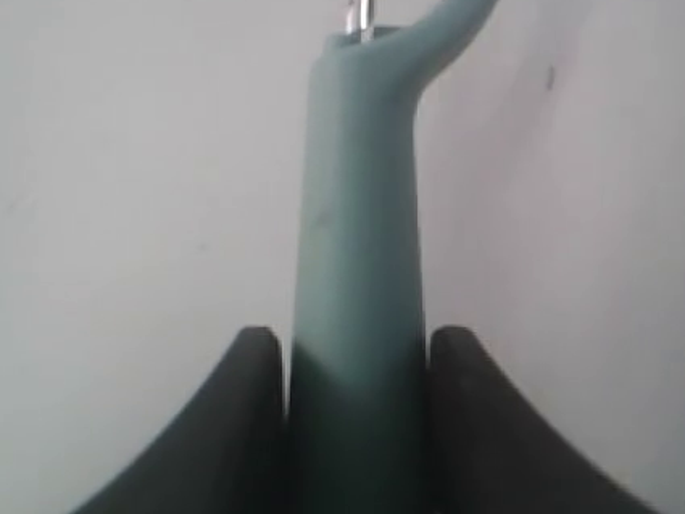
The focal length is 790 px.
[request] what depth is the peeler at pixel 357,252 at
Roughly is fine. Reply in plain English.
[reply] The depth is 0.12 metres.
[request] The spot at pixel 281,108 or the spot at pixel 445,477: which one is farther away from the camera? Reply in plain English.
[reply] The farther one is the spot at pixel 281,108.
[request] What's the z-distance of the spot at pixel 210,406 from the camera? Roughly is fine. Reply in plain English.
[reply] Close to 0.09 metres.
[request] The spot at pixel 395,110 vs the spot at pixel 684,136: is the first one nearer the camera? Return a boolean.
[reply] true
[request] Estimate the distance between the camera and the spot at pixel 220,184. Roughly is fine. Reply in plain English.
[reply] It's 0.18 metres away.
